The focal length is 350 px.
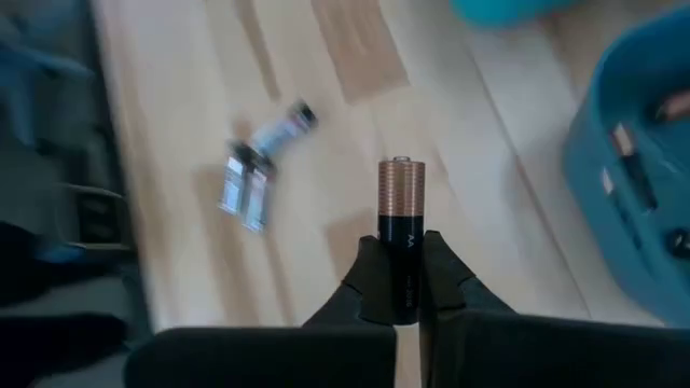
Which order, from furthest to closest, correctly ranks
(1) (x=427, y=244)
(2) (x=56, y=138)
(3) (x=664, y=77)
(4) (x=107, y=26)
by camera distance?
(4) (x=107, y=26) > (2) (x=56, y=138) > (3) (x=664, y=77) > (1) (x=427, y=244)

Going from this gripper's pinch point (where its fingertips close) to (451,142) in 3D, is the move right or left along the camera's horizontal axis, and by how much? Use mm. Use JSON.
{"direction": "right", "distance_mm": 53}

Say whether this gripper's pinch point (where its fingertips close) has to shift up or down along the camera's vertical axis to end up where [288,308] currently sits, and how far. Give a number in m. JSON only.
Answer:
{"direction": "down", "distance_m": 0.053}

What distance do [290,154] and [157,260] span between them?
124 millimetres

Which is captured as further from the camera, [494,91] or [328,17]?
[328,17]

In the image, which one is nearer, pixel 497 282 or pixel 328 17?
pixel 497 282

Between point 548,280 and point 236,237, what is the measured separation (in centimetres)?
19.5

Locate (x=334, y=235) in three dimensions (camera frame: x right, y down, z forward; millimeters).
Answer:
(-9, 24, 226)

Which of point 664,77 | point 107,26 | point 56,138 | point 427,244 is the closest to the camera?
point 427,244

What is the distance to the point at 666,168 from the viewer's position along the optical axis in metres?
0.186

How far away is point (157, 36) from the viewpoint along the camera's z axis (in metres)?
0.282

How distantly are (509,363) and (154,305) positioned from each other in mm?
268

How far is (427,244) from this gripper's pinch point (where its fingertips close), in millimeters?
17

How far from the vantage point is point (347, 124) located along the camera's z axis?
23.5cm

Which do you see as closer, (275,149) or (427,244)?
(427,244)

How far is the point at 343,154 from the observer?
0.232 meters

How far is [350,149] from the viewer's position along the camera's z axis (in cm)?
23.2

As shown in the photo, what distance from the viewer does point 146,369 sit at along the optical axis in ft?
0.116

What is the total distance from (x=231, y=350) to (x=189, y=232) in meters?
0.239

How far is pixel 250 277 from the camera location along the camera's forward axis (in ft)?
0.770

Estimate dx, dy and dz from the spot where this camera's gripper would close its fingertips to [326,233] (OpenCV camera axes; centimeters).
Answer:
(-2.5, 0.4, 11.8)

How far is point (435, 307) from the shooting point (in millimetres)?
65

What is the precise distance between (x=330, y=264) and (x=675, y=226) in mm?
190

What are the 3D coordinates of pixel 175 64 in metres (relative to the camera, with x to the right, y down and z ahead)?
(-0.137, -0.106, 0.274)

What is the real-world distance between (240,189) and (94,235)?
0.098 meters

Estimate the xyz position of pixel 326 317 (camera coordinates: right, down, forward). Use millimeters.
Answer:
(-4, 21, 62)

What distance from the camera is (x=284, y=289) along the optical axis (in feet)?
0.749
